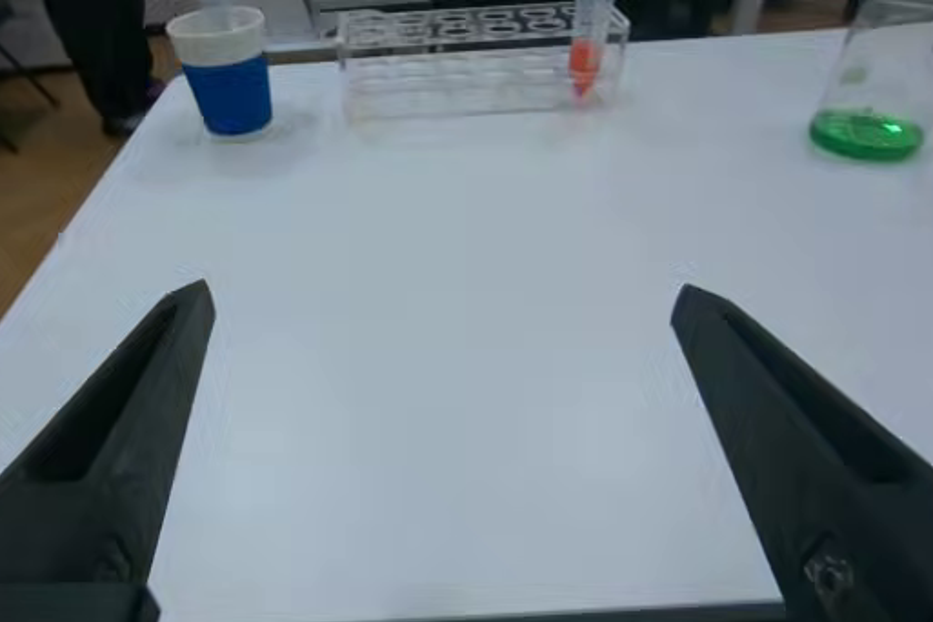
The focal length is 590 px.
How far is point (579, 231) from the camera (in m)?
0.384
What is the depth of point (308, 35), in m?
2.014
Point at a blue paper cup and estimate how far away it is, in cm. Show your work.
Position in the image: (215, 35)
Opposite edges: (186, 75), (266, 67)
Apparent span = sqrt((266 - 186)^2 + (75 - 67)^2) = 80 px
Physical span ≈ 6.3 cm
Depth = focal length * physical span / apparent span = 590 * 6.3 / 80 = 46.5 cm
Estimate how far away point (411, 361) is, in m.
0.309
